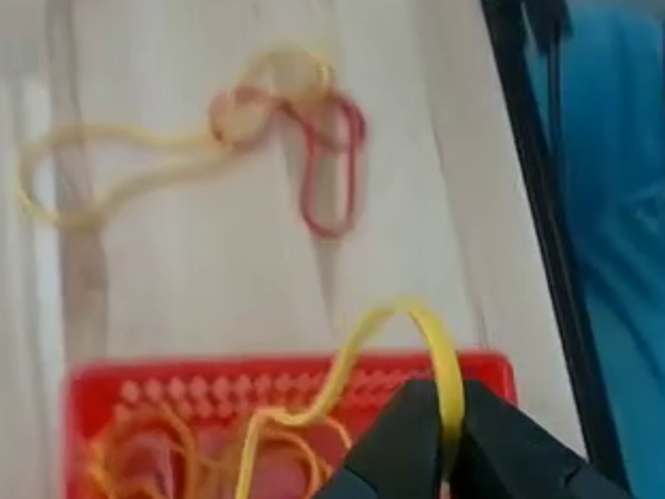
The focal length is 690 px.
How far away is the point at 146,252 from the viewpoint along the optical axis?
0.274 m

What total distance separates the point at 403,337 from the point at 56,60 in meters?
0.182

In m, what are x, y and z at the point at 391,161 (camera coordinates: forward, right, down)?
(0.333, 0.029, -0.042)

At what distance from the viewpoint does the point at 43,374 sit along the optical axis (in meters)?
0.245

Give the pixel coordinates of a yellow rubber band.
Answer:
(448, 391)

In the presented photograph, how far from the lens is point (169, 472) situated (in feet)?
0.780

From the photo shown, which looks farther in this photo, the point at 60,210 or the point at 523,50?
the point at 523,50

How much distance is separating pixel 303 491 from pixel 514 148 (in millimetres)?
212

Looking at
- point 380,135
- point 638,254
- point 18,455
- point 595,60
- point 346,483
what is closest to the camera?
point 346,483

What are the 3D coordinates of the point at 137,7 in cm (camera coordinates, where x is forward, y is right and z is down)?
(30.9, -8.3, -10.3)

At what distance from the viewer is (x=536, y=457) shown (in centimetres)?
7.4

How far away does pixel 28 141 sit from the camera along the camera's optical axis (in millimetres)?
271

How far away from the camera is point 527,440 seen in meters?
0.079

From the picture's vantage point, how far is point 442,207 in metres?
0.336

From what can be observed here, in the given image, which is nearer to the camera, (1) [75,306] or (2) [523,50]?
(1) [75,306]

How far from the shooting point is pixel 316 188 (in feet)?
1.025

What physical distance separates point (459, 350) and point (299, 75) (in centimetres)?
14.8

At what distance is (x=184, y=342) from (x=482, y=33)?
0.241 meters
